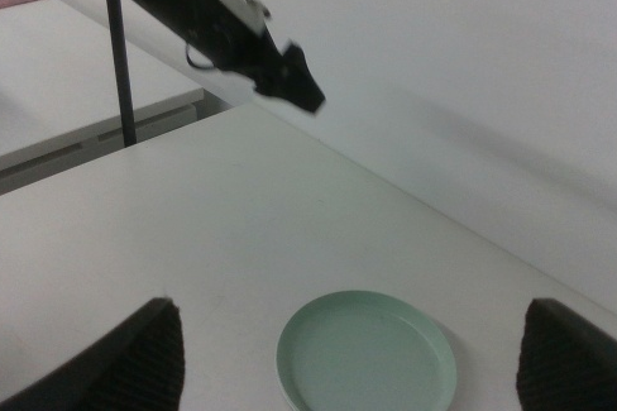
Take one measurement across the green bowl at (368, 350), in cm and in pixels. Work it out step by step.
Physical size ≈ 18.2 cm
Edge pixels: (277, 350), (452, 350)
Size in pixels = 452 - 277 = 175 px
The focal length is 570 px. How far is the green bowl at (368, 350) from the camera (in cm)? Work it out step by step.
Distance from the camera = focal length × physical size / size in pixels = 570 × 18.2 / 175 = 59.3 cm
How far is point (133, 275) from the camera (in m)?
0.677
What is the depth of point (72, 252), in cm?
70.3
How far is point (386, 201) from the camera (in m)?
0.824
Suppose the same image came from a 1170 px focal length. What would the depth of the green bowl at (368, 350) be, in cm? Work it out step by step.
Distance from the camera = focal length × physical size / size in pixels = 1170 × 18.2 / 175 = 121.7 cm
